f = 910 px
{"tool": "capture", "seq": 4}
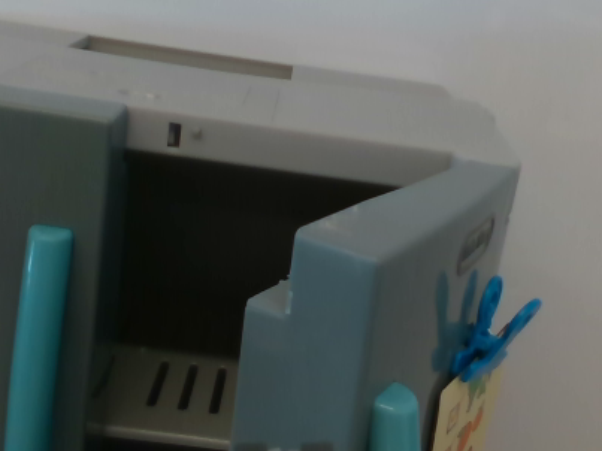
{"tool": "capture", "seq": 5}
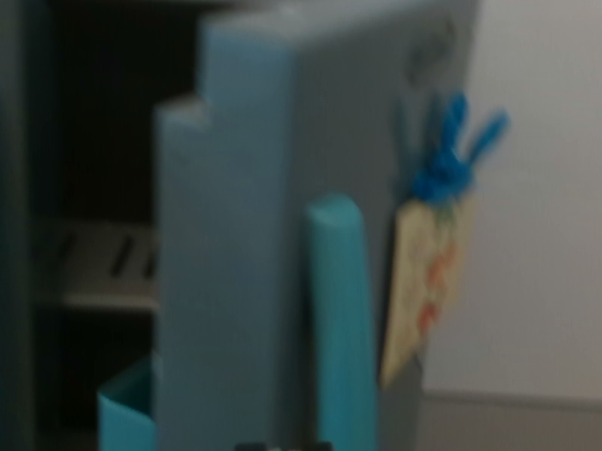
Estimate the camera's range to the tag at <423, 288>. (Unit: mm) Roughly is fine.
Its depth is about 371mm.
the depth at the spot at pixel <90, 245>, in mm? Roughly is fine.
Approximately 493mm.
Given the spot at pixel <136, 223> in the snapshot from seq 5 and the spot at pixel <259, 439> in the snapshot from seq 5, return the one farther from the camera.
The spot at pixel <136, 223> in the snapshot from seq 5 sits farther back.
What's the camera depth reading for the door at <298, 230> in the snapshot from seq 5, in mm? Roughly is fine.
I'd estimate 255mm.
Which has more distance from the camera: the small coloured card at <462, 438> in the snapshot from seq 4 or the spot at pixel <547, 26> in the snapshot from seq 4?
Farther: the spot at pixel <547, 26> in the snapshot from seq 4
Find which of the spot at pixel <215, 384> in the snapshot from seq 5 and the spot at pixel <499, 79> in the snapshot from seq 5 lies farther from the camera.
The spot at pixel <499, 79> in the snapshot from seq 5, I'd say.
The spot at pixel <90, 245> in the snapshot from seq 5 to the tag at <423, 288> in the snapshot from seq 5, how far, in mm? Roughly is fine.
Looks like 205mm.
